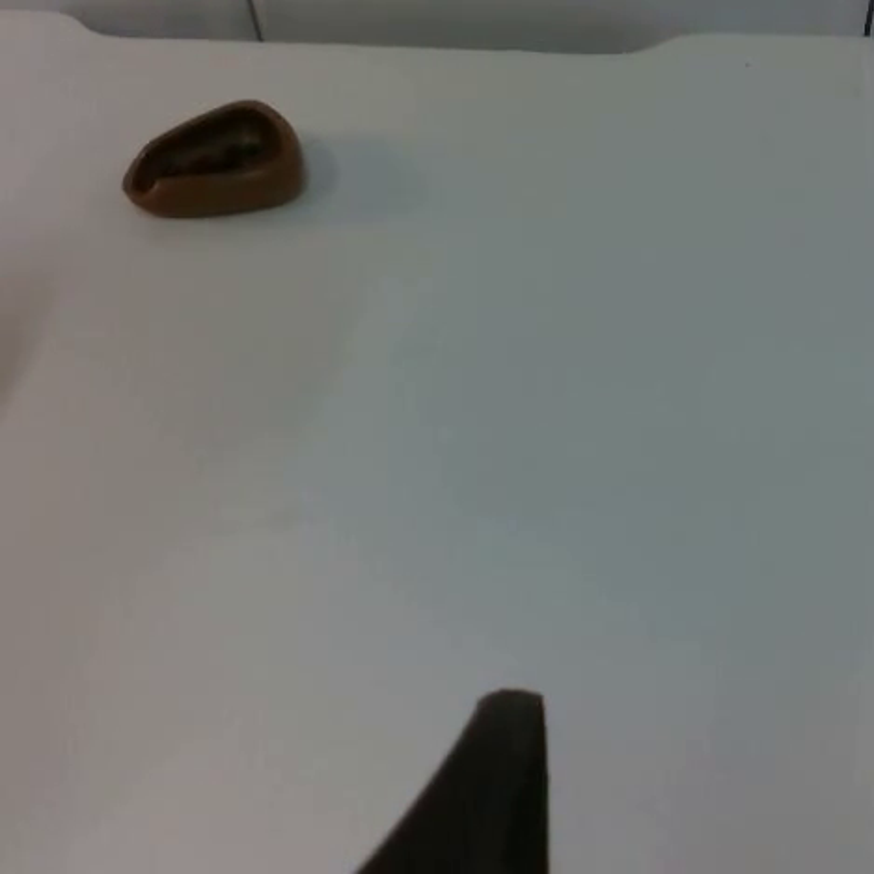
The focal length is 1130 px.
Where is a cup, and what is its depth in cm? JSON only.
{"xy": [215, 161], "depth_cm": 61.2}
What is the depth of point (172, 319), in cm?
57.2
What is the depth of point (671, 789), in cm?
40.4
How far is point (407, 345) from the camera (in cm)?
55.5
